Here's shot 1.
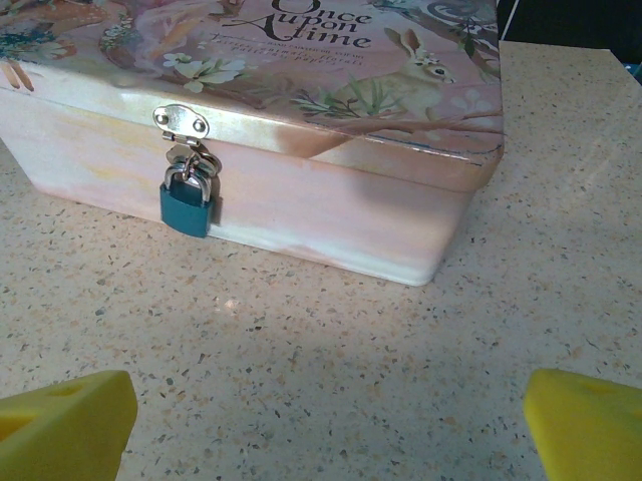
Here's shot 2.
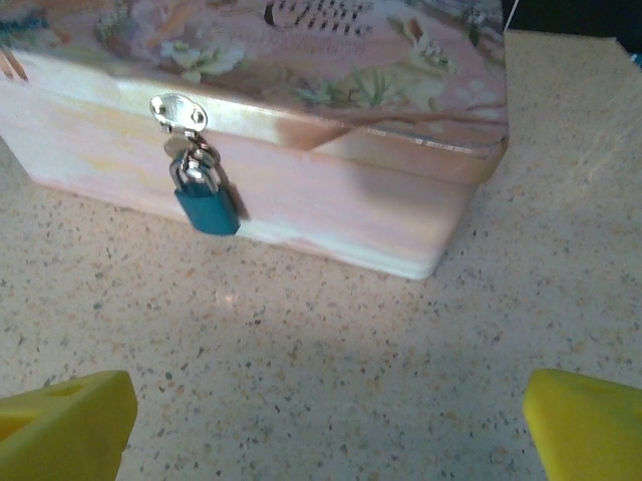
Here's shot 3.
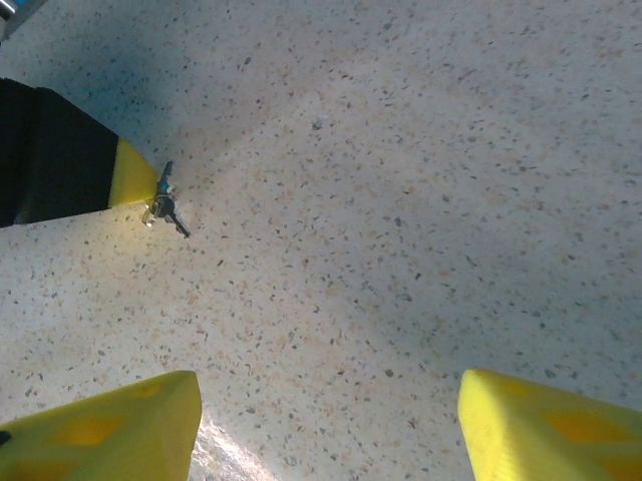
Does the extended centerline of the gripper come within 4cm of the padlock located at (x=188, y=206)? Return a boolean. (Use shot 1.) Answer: False
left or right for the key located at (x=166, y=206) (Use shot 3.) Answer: Left
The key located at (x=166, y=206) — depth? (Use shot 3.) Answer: 22.5cm
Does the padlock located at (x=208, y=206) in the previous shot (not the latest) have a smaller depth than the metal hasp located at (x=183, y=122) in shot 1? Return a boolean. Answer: False
